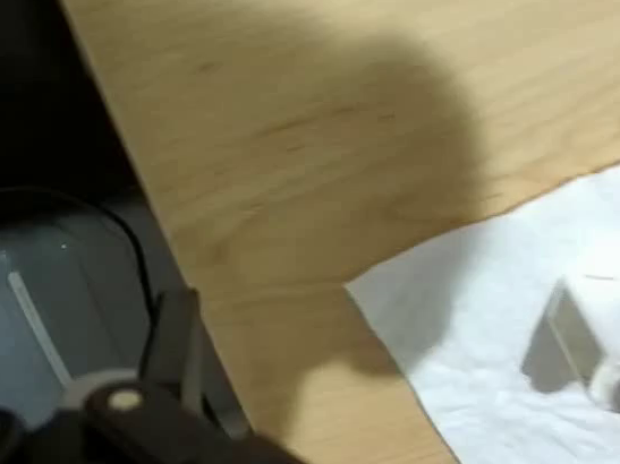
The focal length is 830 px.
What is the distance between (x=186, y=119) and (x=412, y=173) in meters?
0.084

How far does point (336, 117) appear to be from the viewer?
0.965 feet

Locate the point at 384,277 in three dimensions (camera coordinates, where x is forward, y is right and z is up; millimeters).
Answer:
(327, 29, -18)

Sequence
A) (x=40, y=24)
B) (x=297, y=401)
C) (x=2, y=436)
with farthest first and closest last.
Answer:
(x=40, y=24), (x=297, y=401), (x=2, y=436)

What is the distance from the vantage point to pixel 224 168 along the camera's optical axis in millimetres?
302

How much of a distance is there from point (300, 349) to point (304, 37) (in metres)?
0.133

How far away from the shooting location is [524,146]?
305 mm

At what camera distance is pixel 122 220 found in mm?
933

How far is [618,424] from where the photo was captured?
37.8cm

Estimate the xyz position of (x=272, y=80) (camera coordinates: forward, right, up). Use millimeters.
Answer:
(286, -13, 52)

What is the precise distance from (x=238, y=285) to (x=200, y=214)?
35 mm

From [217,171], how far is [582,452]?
21.6cm

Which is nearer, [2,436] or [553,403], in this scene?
[2,436]

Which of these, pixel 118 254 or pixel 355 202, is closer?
pixel 355 202

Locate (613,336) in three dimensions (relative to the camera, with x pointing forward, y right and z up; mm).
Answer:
(300, 108, -37)

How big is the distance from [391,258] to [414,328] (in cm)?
3.6

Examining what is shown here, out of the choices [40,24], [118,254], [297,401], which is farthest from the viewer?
[118,254]

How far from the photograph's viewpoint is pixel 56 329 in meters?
1.001

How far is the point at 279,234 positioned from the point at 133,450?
0.216 metres

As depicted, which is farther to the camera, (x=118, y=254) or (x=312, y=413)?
(x=118, y=254)

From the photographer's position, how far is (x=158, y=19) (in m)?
0.273

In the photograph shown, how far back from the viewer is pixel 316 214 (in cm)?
31.4

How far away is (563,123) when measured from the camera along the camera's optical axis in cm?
30.1
